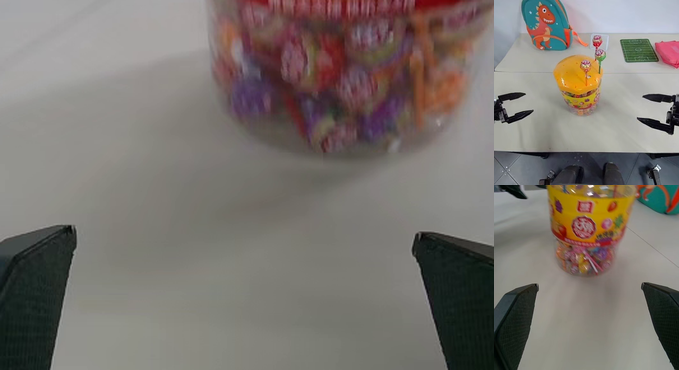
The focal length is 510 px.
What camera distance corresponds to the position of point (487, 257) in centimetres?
8.2

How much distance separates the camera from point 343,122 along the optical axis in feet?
0.708

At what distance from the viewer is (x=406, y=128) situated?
220mm

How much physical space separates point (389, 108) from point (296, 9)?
0.058 metres

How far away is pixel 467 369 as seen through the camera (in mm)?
82

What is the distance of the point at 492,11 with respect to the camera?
0.191 m

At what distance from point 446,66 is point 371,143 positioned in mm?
41

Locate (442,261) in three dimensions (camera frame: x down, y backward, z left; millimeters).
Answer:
(14, -95, -36)

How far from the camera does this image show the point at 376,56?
0.193m

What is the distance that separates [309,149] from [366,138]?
2.4 cm

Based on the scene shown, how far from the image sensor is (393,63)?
0.196 metres

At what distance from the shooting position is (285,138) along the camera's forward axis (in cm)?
22.9

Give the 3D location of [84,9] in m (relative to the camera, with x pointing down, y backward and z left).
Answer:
(-0.111, -0.316, 0.102)

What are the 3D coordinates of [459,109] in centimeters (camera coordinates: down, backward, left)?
(-3.4, -24.0, -9.7)

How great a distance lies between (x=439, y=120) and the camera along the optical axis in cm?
22.5

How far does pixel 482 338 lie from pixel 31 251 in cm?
7.2
